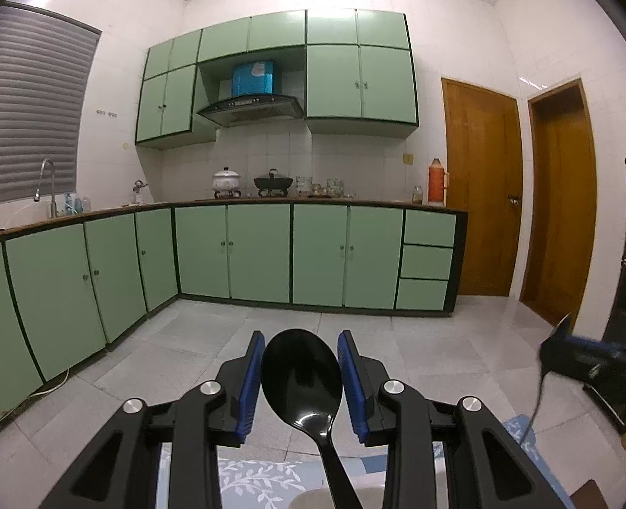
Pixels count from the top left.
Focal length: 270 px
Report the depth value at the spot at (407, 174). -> 2.07 metres
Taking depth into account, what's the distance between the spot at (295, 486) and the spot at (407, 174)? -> 2.25 metres
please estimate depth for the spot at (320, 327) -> 1.64 metres
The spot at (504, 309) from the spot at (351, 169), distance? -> 1.83 metres
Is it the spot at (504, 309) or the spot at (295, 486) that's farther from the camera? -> The spot at (504, 309)
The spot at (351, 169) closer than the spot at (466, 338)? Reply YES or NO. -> NO
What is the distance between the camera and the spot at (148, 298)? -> 1.54 metres
